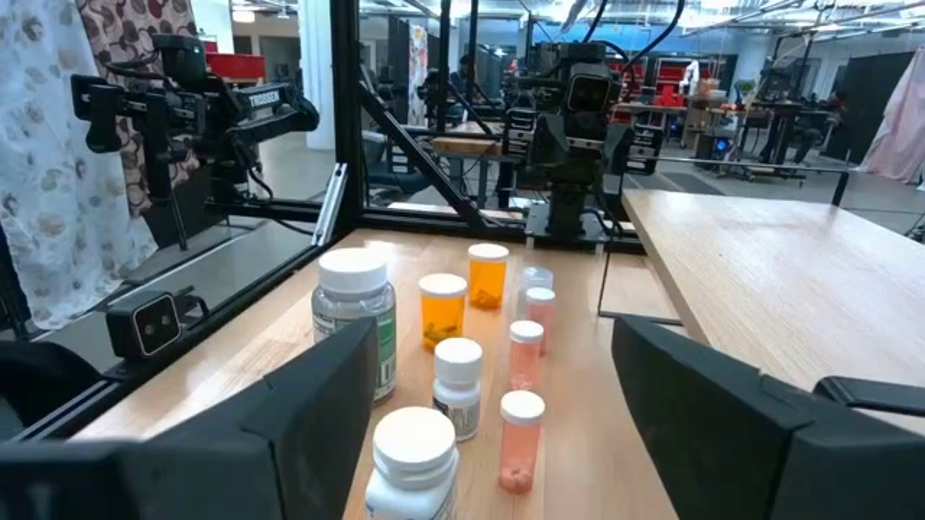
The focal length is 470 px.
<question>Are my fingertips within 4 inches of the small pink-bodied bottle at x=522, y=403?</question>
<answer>Nope</answer>
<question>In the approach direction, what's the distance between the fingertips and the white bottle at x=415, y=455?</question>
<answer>Estimated 6.6 centimetres.</answer>
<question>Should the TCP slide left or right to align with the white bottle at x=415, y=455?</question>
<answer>My answer: left.</answer>
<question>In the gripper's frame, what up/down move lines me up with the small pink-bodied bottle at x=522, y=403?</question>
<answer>Move 12.0 centimetres down.</answer>
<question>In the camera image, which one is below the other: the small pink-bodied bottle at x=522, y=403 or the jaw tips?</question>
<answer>In the camera image, the small pink-bodied bottle at x=522, y=403 is below the jaw tips.</answer>
